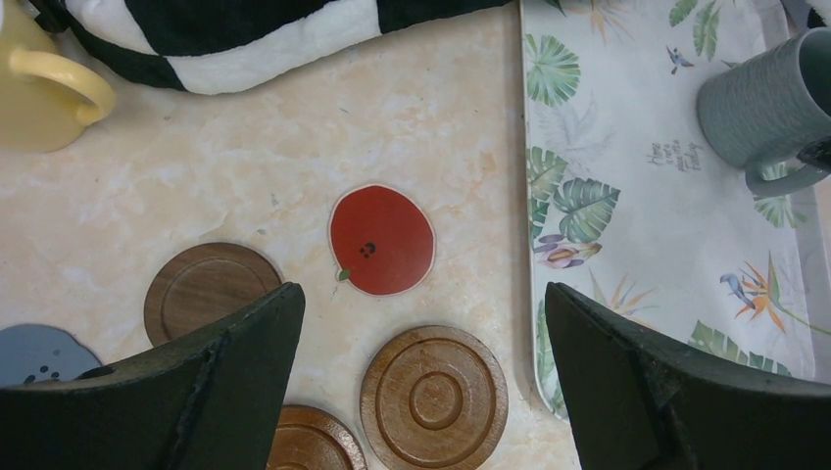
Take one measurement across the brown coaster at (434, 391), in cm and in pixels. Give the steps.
Actual span: about 10.8 cm
Edge pixels: (361, 398), (507, 398)
Span in pixels = 507 - 361 = 146 px
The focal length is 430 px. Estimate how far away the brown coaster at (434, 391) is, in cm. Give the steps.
Distance = focal length * actual span / span in pixels = 430 * 10.8 / 146 = 31.8 cm
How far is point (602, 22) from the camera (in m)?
0.409
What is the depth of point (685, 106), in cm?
40.9
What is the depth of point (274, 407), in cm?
12.1
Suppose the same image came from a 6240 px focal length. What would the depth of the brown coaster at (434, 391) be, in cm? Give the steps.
Distance = focal length * actual span / span in pixels = 6240 * 10.8 / 146 = 461.6 cm
